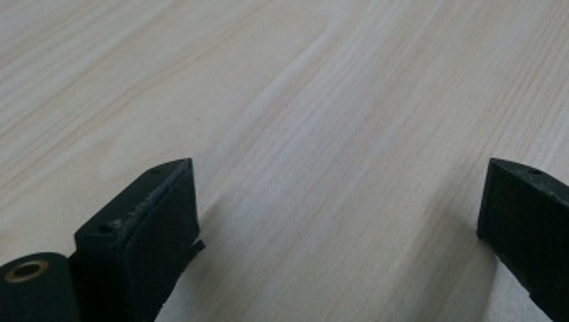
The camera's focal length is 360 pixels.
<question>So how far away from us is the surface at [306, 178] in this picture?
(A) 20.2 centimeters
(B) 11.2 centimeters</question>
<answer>B</answer>
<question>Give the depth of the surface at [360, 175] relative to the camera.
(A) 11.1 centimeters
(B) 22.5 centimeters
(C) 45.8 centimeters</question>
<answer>A</answer>
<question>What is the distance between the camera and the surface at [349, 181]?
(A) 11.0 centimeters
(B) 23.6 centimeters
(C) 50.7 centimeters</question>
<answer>A</answer>
